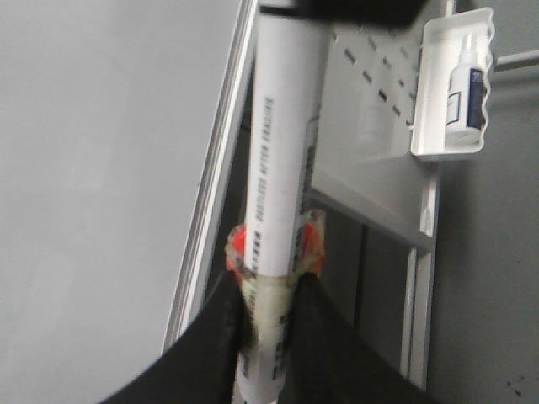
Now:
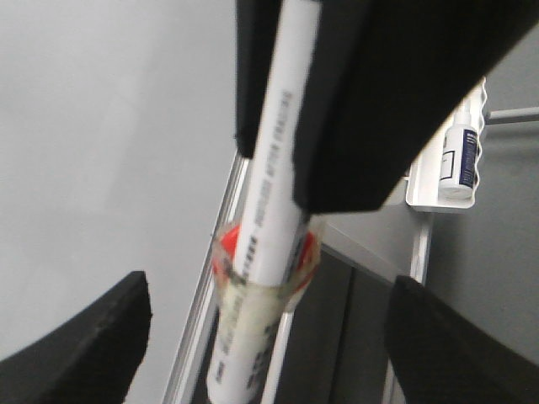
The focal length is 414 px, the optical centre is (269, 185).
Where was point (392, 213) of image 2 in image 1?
[398, 165]
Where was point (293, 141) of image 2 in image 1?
moved
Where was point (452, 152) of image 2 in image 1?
[458, 94]
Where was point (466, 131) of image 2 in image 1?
[472, 70]
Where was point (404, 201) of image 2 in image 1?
[409, 152]
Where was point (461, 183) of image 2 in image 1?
[468, 125]
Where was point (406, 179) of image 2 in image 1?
[410, 129]
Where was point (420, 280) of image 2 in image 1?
[431, 234]
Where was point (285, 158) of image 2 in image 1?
moved
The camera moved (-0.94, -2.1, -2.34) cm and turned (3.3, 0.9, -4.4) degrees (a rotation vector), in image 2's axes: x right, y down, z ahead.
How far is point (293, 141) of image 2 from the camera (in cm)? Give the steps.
In image 1: it moved, so can't triangulate
Estimated depth ≈ 7.0 cm
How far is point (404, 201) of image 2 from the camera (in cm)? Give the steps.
In image 1: (409, 152)
Lens distortion: small
Corrected for the turn = (409, 152) rotated by (-3.3, -0.9, 4.4) degrees = (403, 186)
Disparity in y = 186 − 201 = -15 px
Pixels from centre = 186 − 185 = 1 px
Depth = (focal length × move down − pixels from centre × move ahead) / disparity = (414 × (-2.1) − 1 × (-2.34)) / (-15) = (-869.4 − (-2.34)) / (-15) = -867.06 / (-15) = 57.8 cm
